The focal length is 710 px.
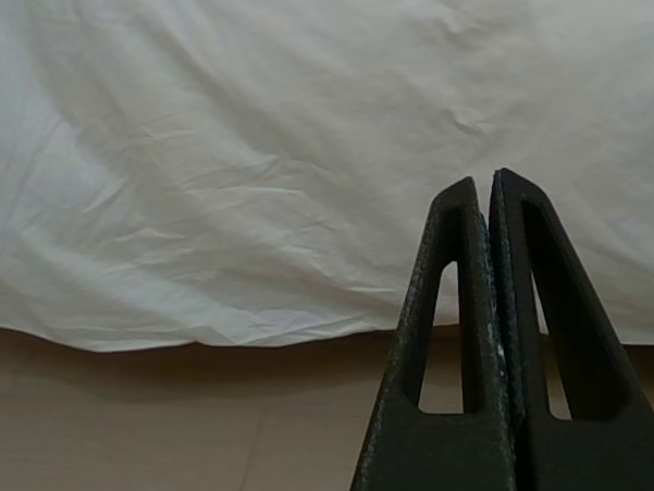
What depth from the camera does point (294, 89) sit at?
0.588 m

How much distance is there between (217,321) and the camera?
717 mm

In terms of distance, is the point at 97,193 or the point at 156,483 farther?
the point at 156,483

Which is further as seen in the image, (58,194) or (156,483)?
(156,483)

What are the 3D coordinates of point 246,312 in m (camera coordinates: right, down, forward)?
(-0.076, 0.065, 0.717)

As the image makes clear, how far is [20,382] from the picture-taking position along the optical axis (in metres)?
0.956

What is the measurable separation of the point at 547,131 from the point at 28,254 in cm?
47.2

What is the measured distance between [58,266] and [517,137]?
0.428 m

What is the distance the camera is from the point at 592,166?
1.835 feet

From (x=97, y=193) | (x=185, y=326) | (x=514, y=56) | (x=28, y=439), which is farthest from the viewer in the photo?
(x=28, y=439)

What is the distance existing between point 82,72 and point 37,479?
480 millimetres

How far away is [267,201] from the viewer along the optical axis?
25.11 inches

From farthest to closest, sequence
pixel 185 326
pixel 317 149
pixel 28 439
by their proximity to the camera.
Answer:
pixel 28 439, pixel 185 326, pixel 317 149

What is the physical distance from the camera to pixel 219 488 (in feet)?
2.654

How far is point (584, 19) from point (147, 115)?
14.43 inches

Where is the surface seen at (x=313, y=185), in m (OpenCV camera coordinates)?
(-0.009, -0.052, 0.622)

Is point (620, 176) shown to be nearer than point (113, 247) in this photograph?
Yes

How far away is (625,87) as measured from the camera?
53.2 cm

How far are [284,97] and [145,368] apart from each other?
19.14 inches

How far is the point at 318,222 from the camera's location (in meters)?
0.641

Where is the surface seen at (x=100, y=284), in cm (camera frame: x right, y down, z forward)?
(-20.6, 3.5, 69.4)

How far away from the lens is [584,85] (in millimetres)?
538

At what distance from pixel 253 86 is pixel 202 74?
0.139 feet
